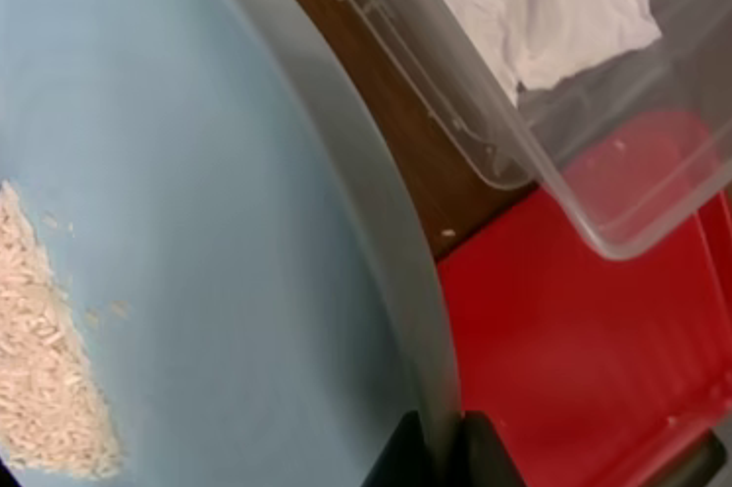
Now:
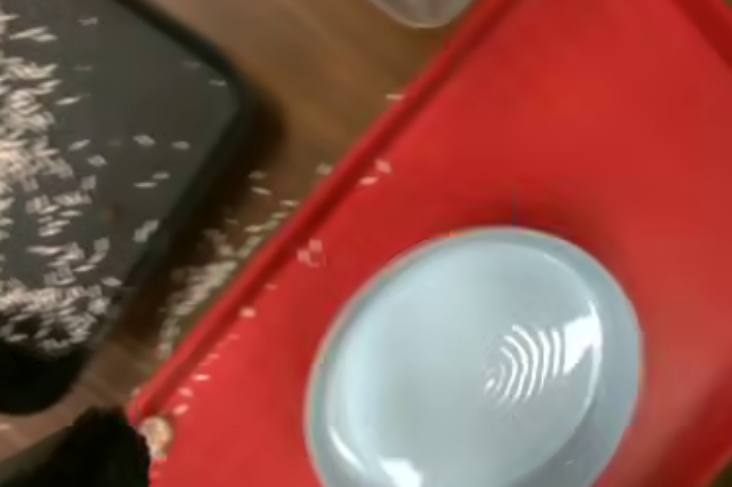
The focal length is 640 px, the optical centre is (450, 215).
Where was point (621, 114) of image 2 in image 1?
hidden
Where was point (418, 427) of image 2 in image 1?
out of view
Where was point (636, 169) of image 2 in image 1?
[611, 304]
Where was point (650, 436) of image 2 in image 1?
out of view
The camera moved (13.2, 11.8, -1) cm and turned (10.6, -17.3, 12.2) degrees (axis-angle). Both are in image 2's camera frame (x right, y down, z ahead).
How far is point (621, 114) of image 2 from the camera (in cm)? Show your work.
Same point in image 1: hidden, so can't triangulate
Estimated depth ~ 34.9 cm
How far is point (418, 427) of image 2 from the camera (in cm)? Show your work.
Same point in image 1: out of view, so can't triangulate
Estimated depth ~ 35.9 cm
